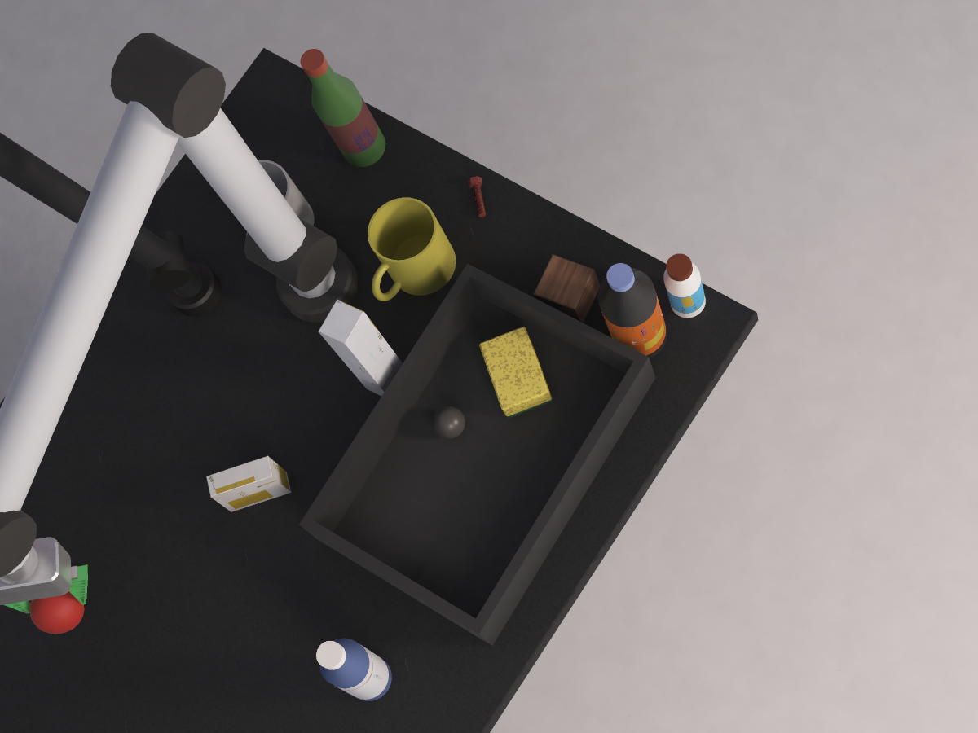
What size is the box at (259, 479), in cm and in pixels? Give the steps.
Real span ≈ 9.8 cm
Opposite edges: (211, 496), (286, 471)
Span in pixels = √((286 - 211)² + (496 - 471)²) = 79 px
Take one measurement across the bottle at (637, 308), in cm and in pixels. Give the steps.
Real span ≈ 6.5 cm
Opposite edges: (605, 320), (658, 302)
Span in pixels = √((658 - 605)² + (320 - 302)²) = 56 px
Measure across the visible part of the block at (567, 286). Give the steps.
Real span ≈ 6.3 cm
Opposite edges: (557, 309), (579, 264)
Span in pixels = √((579 - 557)² + (309 - 264)²) = 50 px
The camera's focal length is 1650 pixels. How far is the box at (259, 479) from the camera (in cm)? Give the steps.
Depth = focal length × real span / span in pixels = 1650 × 9.8 / 79 = 204.7 cm
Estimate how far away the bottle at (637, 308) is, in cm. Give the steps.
Depth = focal length × real span / span in pixels = 1650 × 6.5 / 56 = 191.5 cm
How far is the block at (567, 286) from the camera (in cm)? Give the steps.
Depth = focal length × real span / span in pixels = 1650 × 6.3 / 50 = 207.9 cm
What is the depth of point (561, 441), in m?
2.008
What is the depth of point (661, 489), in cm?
270.1
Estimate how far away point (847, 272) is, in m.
2.761
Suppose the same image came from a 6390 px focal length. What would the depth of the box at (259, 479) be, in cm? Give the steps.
Depth = focal length × real span / span in pixels = 6390 × 9.8 / 79 = 792.7 cm
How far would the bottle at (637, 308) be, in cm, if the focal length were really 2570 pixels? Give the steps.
Depth = focal length × real span / span in pixels = 2570 × 6.5 / 56 = 298.3 cm
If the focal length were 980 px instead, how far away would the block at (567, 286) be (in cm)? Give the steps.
Depth = focal length × real span / span in pixels = 980 × 6.3 / 50 = 123.5 cm
